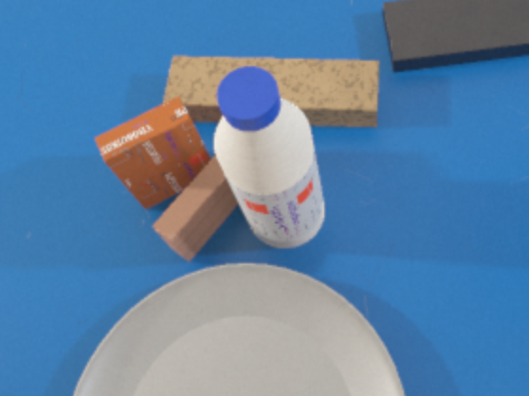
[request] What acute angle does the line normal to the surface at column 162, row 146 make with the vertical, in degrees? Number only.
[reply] 89
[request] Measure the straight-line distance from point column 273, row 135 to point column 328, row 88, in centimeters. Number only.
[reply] 14.8
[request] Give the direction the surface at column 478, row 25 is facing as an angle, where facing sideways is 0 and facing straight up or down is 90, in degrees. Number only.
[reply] 90
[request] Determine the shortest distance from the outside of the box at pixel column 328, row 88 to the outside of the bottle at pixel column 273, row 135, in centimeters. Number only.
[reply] 4.1
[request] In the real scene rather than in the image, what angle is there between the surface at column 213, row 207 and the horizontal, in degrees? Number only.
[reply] 89
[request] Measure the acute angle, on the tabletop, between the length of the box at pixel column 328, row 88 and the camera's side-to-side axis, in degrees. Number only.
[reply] 6
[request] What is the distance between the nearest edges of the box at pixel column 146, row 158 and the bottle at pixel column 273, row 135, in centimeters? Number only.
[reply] 3.3
